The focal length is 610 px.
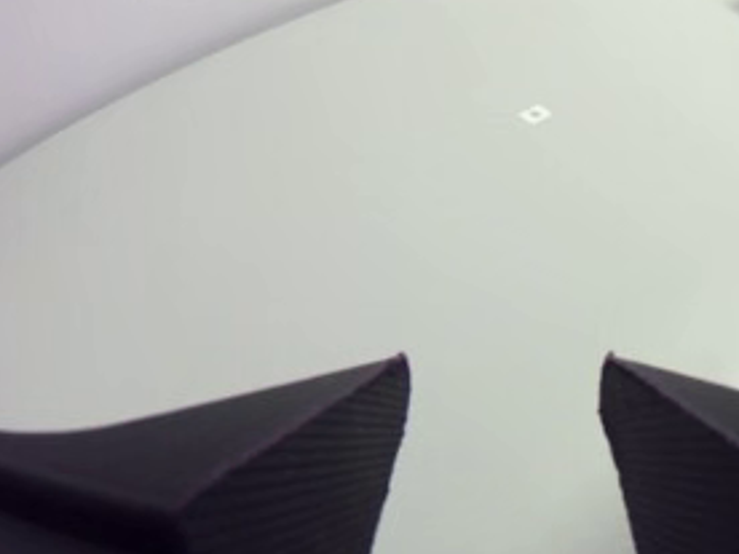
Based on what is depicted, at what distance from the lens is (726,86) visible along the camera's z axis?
14.29 inches

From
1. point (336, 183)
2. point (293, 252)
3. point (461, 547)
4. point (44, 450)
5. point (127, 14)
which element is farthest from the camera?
point (127, 14)

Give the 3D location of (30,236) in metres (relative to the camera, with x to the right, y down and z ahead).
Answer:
(-0.254, -0.023, 0.400)

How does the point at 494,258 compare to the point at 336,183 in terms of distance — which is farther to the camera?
the point at 336,183

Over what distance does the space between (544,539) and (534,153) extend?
0.747 ft

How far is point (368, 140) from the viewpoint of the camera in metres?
0.388

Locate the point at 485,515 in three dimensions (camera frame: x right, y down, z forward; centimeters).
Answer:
(4.2, 9.5, 22.5)

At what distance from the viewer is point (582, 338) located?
0.871 feet

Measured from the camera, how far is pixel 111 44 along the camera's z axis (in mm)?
479

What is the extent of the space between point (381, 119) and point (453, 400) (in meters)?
0.216

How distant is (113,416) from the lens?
11.40 inches

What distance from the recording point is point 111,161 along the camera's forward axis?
437 mm

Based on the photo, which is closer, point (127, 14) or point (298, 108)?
point (298, 108)

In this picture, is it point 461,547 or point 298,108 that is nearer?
point 461,547

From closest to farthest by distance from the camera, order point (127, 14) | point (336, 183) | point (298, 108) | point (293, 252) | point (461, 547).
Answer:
point (461, 547)
point (293, 252)
point (336, 183)
point (298, 108)
point (127, 14)

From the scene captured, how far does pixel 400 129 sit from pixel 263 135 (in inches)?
3.89

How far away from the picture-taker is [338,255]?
1.076ft

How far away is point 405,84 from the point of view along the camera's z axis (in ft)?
1.394

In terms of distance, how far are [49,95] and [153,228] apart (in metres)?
0.224

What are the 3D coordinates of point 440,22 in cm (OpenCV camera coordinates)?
(5.4, -21.4, 47.7)

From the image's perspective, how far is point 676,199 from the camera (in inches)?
12.06

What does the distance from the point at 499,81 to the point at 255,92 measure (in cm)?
18.8

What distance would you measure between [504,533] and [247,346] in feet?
0.504
